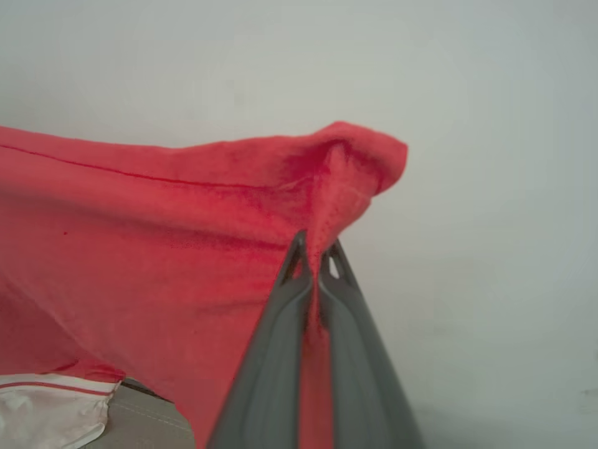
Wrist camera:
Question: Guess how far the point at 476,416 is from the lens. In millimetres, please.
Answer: ~431 millimetres

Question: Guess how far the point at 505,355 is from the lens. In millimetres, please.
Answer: ~352 millimetres

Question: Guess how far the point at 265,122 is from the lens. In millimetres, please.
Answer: ~266 millimetres

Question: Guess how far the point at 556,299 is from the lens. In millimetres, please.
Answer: ~295 millimetres

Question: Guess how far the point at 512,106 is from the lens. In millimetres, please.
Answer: ~234 millimetres

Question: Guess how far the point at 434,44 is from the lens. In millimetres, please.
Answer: ~234 millimetres

